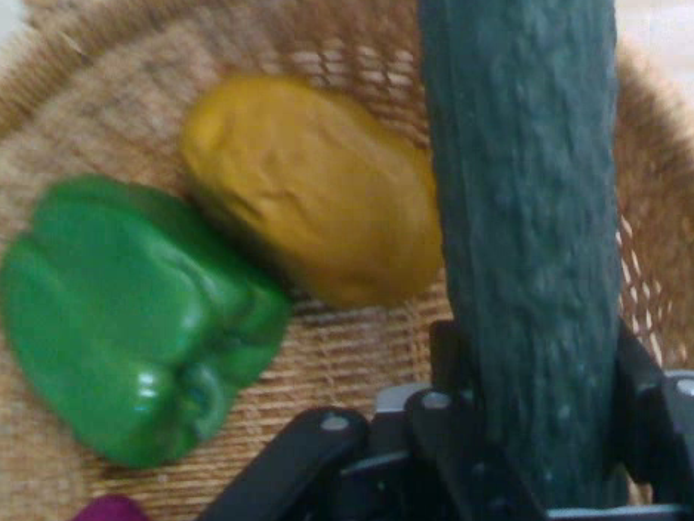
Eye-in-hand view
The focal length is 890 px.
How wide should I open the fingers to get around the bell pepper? 8.1 centimetres.
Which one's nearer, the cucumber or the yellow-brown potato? The cucumber.
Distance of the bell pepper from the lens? 24.9 centimetres.
